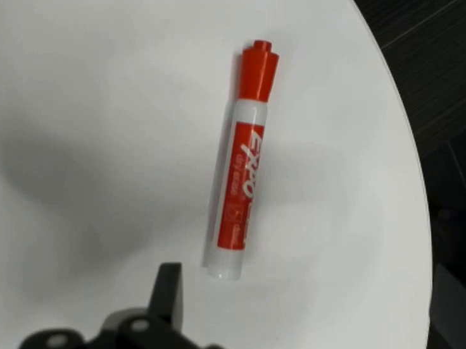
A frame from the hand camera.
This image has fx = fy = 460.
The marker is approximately 1.6 centimetres in width.
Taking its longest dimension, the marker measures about 11.9 centimetres.
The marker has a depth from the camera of 22.2 centimetres.
